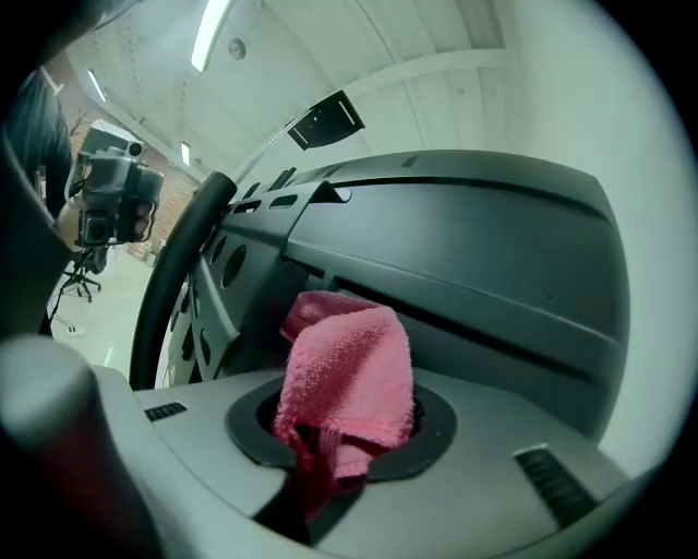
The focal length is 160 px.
The distance from the camera to the surface at (358, 149) is 1.46 m.
The camera's distance to the surface at (410, 142) comes out to 1.16 m.
Checking the surface at (431, 140) against the surface at (317, 135), the one with less depth is the surface at (317, 135).
Measured in 3D, the distance from the surface at (358, 149) to the surface at (308, 166) is 0.88 m.
